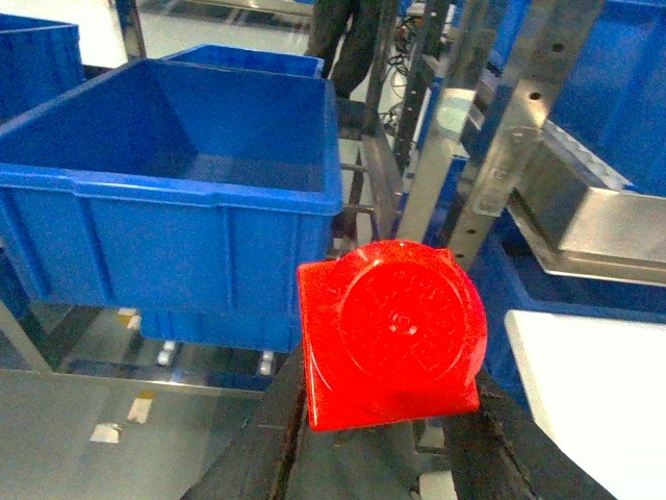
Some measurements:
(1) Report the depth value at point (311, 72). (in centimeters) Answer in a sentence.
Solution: Point (311, 72) appears at a camera distance of 109.9 cm.
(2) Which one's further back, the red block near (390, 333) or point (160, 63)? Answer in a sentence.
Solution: When the red block near (390, 333) and point (160, 63) are compared by camera distance, the farther is point (160, 63).
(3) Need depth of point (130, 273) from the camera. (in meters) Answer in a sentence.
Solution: The distance between the lens and point (130, 273) is 0.434 m.
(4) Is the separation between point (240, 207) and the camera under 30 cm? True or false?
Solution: False.
